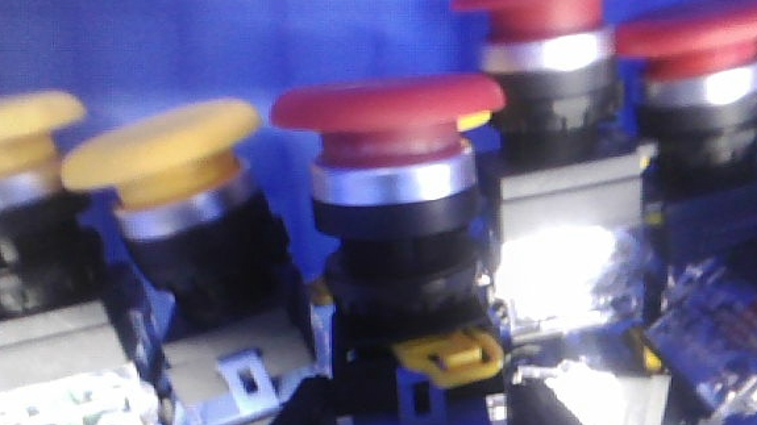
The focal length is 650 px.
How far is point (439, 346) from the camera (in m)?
0.112
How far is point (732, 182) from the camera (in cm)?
13.6
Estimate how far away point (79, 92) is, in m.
0.141
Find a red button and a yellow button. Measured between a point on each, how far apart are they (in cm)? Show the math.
Red button: pixel (382, 121), depth ~ 10.1 cm
Yellow button: pixel (174, 154), depth ~ 11.0 cm
Offset across the image ~ 3.6 cm
Depth offset = 11.0 - 10.1 = 0.9 cm
Distance = sqrt(offset across the image**2 + depth offset**2) = sqrt(3.6**2 + 0.9**2) = 3.7 cm
